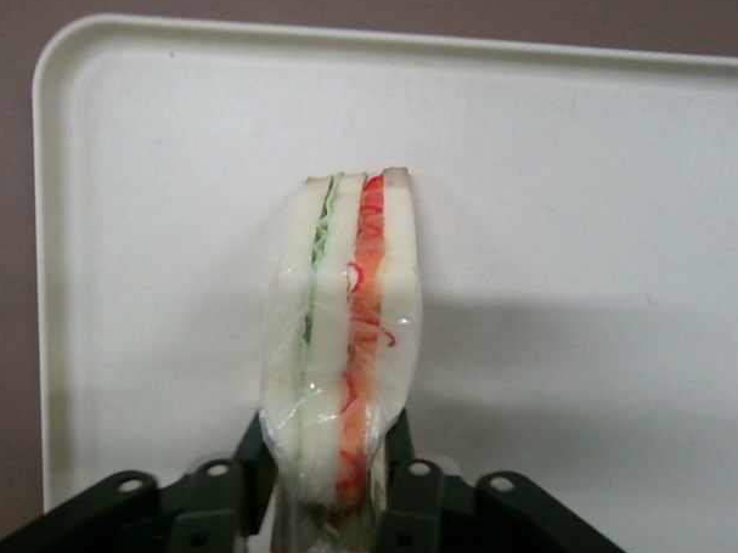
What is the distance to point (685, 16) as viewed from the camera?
0.673 ft

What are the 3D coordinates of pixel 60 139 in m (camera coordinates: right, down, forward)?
(-0.138, -0.061, 0.209)

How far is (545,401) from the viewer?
0.223 meters

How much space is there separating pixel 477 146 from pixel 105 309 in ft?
0.610

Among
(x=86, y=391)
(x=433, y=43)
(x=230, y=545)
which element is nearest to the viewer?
(x=230, y=545)

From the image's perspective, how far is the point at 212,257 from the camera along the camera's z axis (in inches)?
8.47

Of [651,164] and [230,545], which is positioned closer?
[230,545]

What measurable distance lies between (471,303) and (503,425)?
62 millimetres

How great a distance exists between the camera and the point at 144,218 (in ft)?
0.699

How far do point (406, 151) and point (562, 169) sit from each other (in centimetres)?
7.0

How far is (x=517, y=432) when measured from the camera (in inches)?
8.86

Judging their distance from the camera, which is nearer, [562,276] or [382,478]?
[382,478]

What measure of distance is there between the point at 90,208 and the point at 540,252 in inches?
8.09

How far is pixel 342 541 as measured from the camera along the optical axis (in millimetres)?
132

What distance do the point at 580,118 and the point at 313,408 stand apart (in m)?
0.171

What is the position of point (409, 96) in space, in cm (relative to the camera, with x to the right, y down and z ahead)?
(1.8, -7.9, 20.8)

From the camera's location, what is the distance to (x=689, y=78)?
0.207m

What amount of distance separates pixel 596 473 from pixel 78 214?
27.3 cm

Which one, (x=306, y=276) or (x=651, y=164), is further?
(x=651, y=164)

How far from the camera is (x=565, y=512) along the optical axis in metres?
0.098

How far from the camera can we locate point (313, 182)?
0.616ft

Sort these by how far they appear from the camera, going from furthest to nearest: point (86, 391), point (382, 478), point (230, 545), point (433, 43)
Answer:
point (86, 391), point (433, 43), point (382, 478), point (230, 545)

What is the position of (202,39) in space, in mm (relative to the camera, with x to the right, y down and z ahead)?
(-72, -103, 204)
